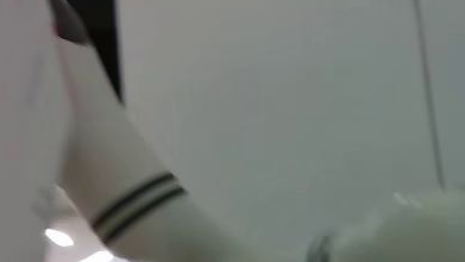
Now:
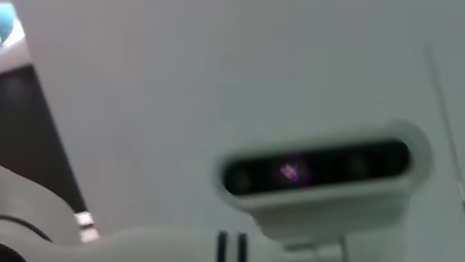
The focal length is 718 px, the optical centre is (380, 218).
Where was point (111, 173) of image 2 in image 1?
out of view
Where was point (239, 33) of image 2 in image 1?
[305, 236]
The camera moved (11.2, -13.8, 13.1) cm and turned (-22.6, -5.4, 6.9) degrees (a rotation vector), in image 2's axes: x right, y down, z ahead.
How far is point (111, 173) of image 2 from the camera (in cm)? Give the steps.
Match in image 1: out of view, so can't triangulate
Estimated depth ≈ 75.1 cm
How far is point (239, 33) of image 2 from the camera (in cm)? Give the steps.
Match in image 1: (305, 236)
Lens distortion: small
With the camera's turn undone = (305, 236) rotated by (22.6, 5.4, -6.9) degrees = (356, -53)
Disparity in x = 356 - 239 = 117 px
Pixels from centre = 356 - 380 = -24 px
Depth = (focal length * move right - pixels from centre * move ahead) / disparity = (718 * 11.2 - (-24) * 13.1) / 117 = (8041.6 - (-314.4)) / 117 = 8356 / 117 = 71.4 cm
